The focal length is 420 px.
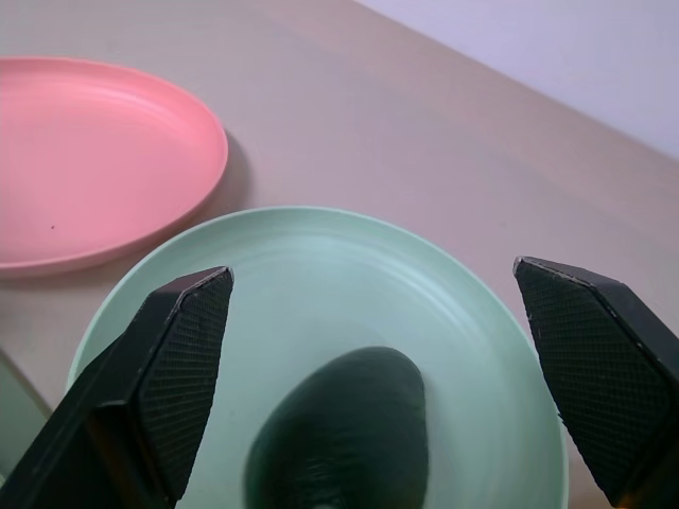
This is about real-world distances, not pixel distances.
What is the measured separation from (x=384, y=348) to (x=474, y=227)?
0.457ft

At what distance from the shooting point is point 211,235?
0.672 ft

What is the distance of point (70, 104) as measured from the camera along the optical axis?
0.924 ft

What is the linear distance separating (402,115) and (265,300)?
26.8cm

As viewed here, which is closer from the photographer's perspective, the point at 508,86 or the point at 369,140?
the point at 369,140

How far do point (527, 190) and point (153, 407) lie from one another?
0.353 metres

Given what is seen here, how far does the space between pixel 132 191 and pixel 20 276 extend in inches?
2.95

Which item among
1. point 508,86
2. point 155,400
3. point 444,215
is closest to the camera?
point 155,400

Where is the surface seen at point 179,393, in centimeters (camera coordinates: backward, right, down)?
(-6.9, -2.6, 2.3)

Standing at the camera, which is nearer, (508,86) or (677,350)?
(677,350)

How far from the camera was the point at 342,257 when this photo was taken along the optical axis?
0.231m

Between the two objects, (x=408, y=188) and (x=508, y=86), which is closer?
(x=408, y=188)

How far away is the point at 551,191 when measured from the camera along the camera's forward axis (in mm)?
357

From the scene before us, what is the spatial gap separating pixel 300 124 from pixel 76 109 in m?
0.157

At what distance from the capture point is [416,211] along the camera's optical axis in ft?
0.938

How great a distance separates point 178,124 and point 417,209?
0.175m

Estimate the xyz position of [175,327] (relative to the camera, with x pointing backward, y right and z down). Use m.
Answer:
(-0.068, -0.026, 0.012)

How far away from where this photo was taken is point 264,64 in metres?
0.408

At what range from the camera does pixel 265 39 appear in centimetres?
45.3

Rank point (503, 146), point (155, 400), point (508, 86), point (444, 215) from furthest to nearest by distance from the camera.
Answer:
1. point (508, 86)
2. point (503, 146)
3. point (444, 215)
4. point (155, 400)

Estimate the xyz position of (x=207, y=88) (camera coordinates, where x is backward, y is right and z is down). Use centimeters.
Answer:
(-34.4, -10.4, -13.6)

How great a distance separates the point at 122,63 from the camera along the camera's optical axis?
34.2 centimetres

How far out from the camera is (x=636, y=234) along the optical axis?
33.7 centimetres
